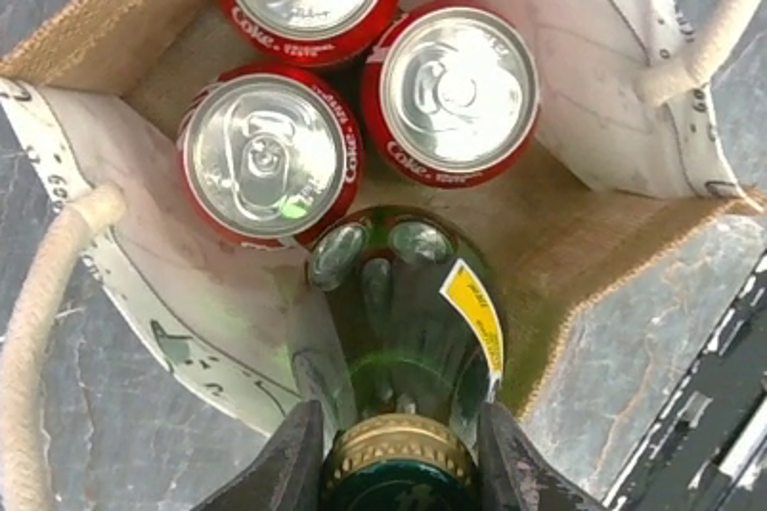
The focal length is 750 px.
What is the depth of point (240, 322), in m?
0.253
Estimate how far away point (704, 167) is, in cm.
23.4
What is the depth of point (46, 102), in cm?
22.3
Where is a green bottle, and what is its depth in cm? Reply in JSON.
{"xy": [396, 335], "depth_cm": 17.1}
